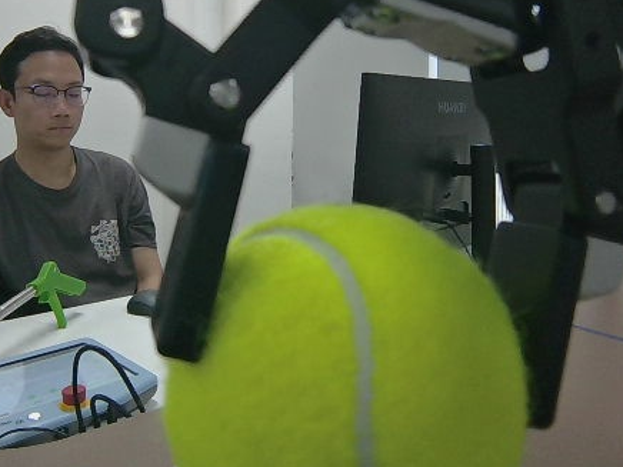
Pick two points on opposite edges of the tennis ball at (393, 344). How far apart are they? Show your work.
Actual span ~ 5.8 cm
Endpoints: (207, 344), (517, 344)
Apparent span = 517 - 207 = 310 px
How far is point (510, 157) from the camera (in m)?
0.151
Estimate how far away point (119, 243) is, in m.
1.593
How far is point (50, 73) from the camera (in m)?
1.392
